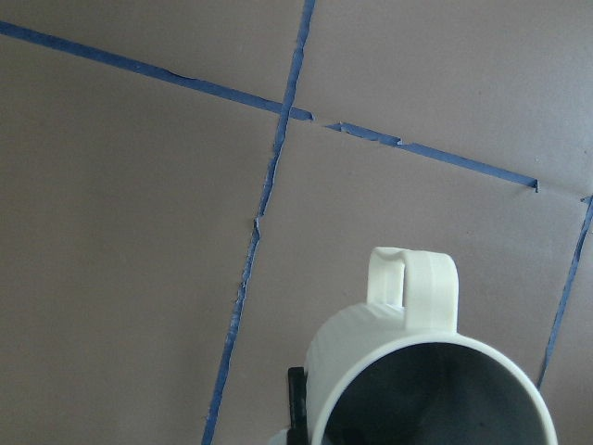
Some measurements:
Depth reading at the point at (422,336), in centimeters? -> Roughly 17.9 centimetres
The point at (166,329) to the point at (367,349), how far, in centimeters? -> Roughly 27.8 centimetres
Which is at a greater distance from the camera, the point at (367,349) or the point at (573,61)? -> The point at (573,61)
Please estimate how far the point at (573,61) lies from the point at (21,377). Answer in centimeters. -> Roughly 64.8 centimetres
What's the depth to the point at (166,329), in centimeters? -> Roughly 40.7 centimetres
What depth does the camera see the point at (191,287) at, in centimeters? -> Roughly 40.8 centimetres
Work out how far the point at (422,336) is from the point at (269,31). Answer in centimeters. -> Roughly 31.8 centimetres
